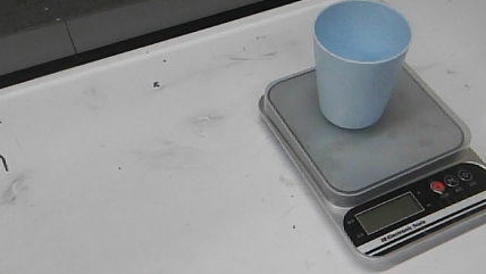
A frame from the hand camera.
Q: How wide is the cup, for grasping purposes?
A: 6.5 cm.
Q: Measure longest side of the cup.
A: 10.0 cm.
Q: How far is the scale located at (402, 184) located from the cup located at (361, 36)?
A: 12.6 cm.
